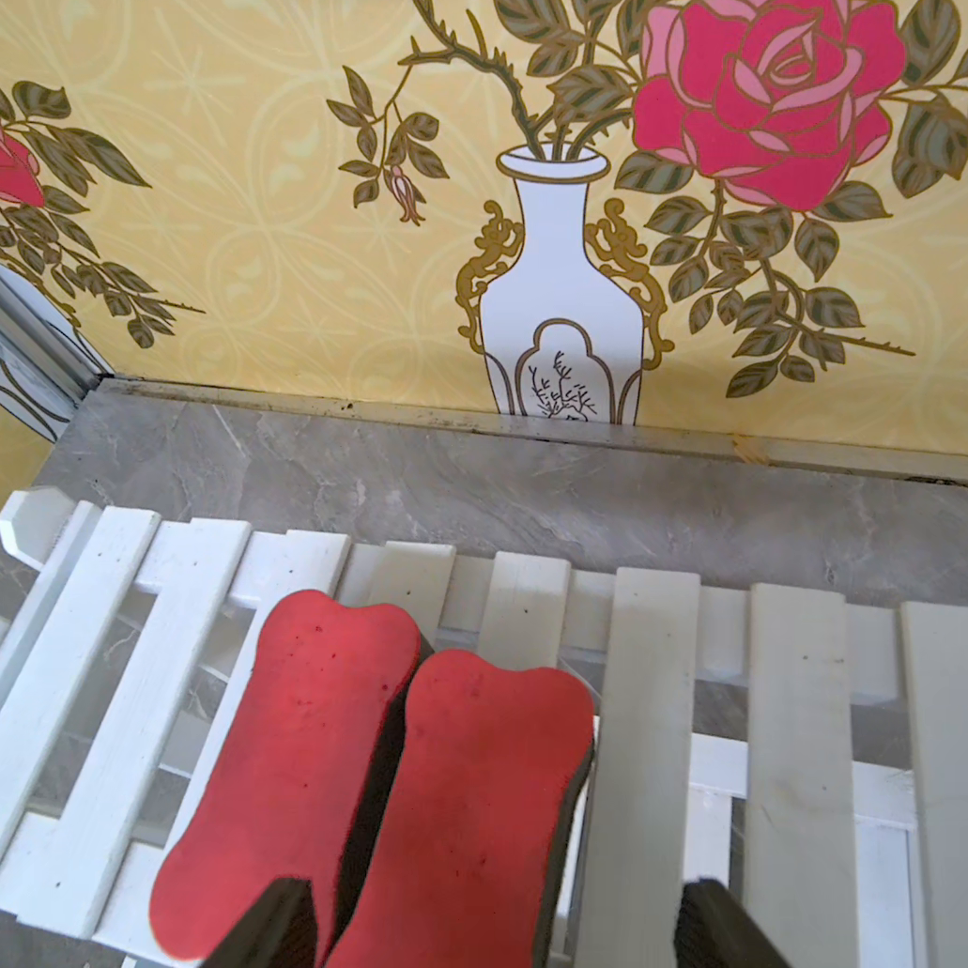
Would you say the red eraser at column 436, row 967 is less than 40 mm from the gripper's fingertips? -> yep
